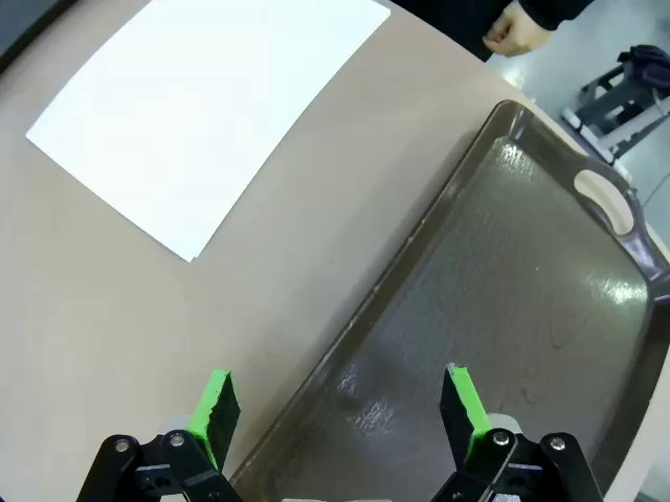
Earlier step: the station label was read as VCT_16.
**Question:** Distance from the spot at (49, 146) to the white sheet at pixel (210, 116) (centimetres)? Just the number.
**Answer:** 14.7

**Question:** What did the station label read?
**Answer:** The station label read VCT_16.

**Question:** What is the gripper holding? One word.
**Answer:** Nothing

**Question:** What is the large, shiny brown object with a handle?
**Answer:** It is a serving tray.

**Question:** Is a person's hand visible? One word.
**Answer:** Yes

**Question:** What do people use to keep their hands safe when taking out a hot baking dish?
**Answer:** Oven mitts

